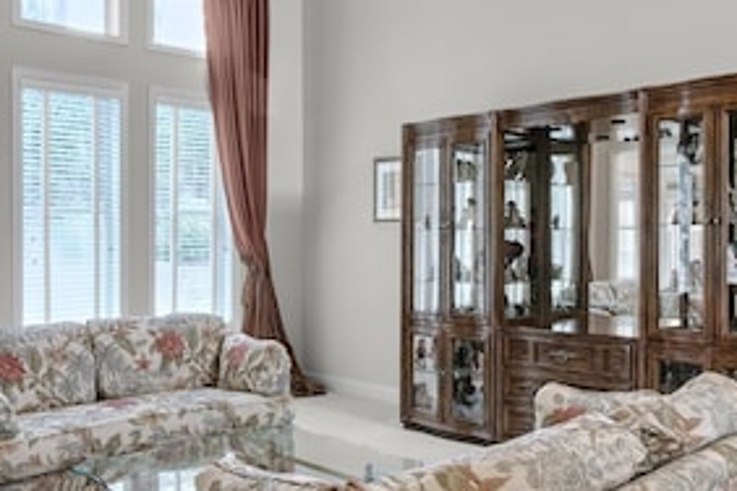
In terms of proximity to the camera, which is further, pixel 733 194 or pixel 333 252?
pixel 333 252

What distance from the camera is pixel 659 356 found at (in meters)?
4.23

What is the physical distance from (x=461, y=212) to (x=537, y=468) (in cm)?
380

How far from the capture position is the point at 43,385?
429 centimetres

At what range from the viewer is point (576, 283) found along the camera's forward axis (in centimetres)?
505

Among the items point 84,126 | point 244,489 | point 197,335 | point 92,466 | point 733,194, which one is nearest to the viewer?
point 244,489

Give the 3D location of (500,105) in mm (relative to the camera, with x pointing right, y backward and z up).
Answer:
(889, -5662, 926)

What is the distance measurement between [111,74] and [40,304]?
5.39ft

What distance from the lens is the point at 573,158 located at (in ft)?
16.5

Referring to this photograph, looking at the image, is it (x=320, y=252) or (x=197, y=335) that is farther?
(x=320, y=252)

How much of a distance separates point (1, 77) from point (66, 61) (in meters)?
0.45

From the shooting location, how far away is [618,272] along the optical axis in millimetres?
4722

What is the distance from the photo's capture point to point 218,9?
653 cm

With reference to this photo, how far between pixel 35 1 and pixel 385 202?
2707 millimetres

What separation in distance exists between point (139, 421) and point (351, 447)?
1.01 m

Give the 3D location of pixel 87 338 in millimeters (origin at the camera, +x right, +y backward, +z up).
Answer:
(-1465, -4554, -494)

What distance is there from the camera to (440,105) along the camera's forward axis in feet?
19.9

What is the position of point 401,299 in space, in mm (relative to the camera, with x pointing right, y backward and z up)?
(243, -6037, -387)

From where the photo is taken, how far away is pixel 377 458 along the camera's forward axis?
3363mm

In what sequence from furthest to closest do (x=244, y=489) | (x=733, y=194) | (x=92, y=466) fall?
1. (x=733, y=194)
2. (x=92, y=466)
3. (x=244, y=489)

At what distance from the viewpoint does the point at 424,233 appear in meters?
5.53

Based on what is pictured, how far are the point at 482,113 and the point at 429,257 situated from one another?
0.97 meters

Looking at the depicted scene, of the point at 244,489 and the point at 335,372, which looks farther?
the point at 335,372
